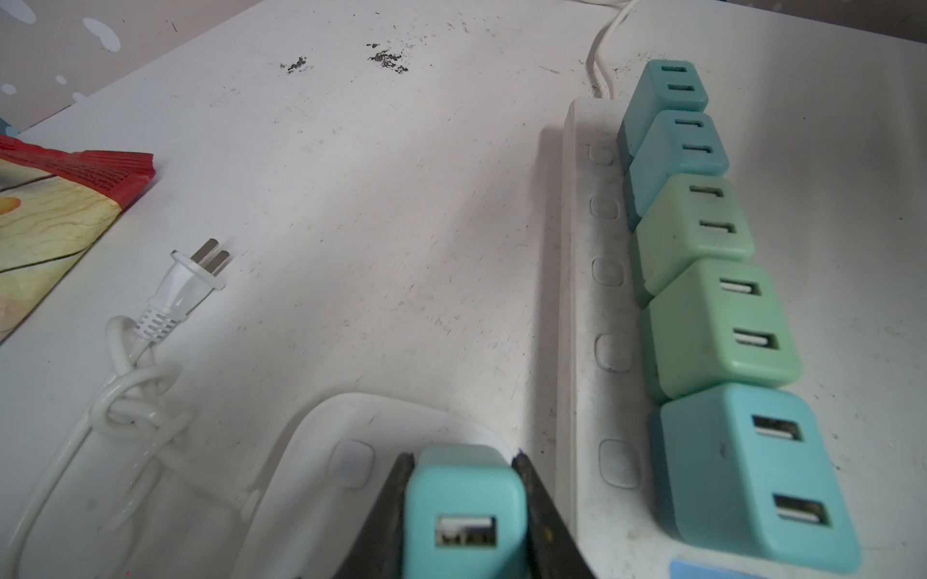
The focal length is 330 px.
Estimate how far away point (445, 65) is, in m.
0.322
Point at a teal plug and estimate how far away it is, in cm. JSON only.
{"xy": [465, 519], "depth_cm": 6.7}
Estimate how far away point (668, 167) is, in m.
0.144
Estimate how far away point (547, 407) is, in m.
0.165
